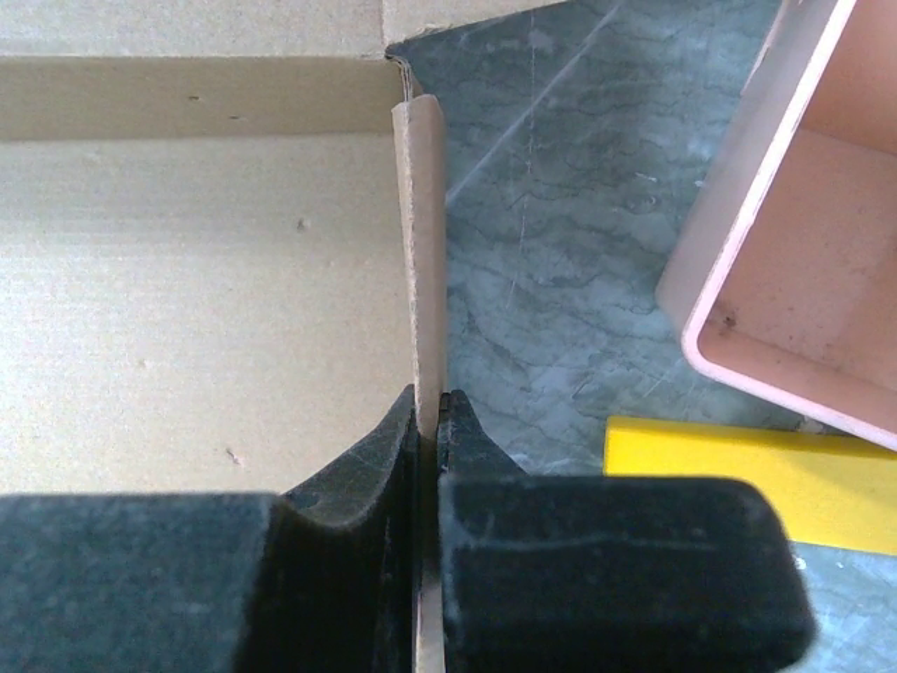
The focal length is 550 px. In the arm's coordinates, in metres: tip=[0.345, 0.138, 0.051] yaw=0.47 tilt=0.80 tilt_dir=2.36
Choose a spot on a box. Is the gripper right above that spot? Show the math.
Box: at (777, 293)
Where the gripper would land: (487, 366)
Gap right in the picture ~ 0.086 m
Gap up in the picture ~ 0.028 m
Picture right, in the arm's axes = (cos(yaw), sin(yaw)) = (cos(0.47), sin(0.47)) = (0.892, 0.453)
Picture up, in the arm's axes = (-sin(yaw), cos(yaw)) = (-0.453, 0.892)
Move = gap right * picture right + gap up * picture up = 0.086 * (0.892, 0.453) + 0.028 * (-0.453, 0.892) = (0.064, 0.064) m
Target = tip + move = (0.345, 0.138) + (0.064, 0.064) = (0.409, 0.202) m
Length of the move = sqrt(0.064**2 + 0.064**2) = 0.091 m
Lined up (within 0.02 m)? 0.091 >= 0.02, so no
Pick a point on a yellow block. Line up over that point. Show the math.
Yellow block: at (830, 487)
Where the gripper would land: (487, 366)
Gap right in the picture ~ 0.101 m
Gap up in the picture ~ -0.024 m
Picture right, in the arm's axes = (cos(yaw), sin(yaw)) = (cos(0.47), sin(0.47)) = (0.892, 0.453)
Picture up, in the arm's axes = (-sin(yaw), cos(yaw)) = (-0.453, 0.892)
Move = gap right * picture right + gap up * picture up = 0.101 * (0.892, 0.453) + (-0.024) * (-0.453, 0.892) = (0.101, 0.024) m
Target = tip + move = (0.345, 0.138) + (0.101, 0.024) = (0.446, 0.162) m
Length of the move = sqrt(0.101**2 + 0.024**2) = 0.104 m
Lined up already (within 0.02 m)? 0.104 >= 0.02, so no
